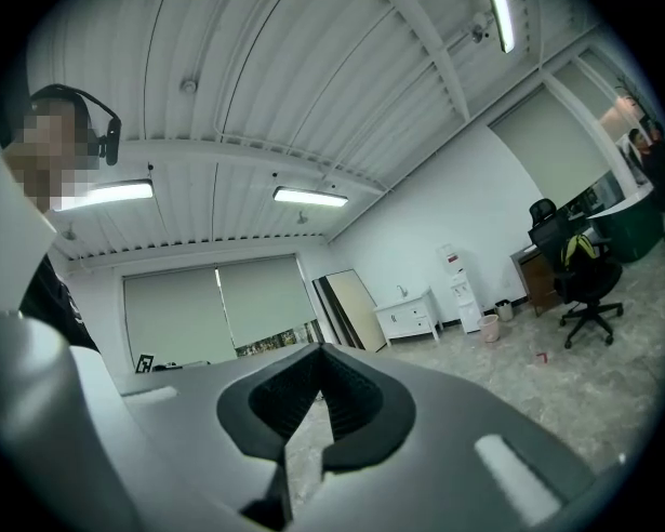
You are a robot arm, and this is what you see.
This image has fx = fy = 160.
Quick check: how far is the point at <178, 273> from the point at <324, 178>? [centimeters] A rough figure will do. Approximately 301 centimeters.
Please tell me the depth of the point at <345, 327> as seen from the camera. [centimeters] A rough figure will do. Approximately 326 centimeters.
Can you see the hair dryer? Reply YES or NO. NO.
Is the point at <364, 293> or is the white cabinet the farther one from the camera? The point at <364, 293>.
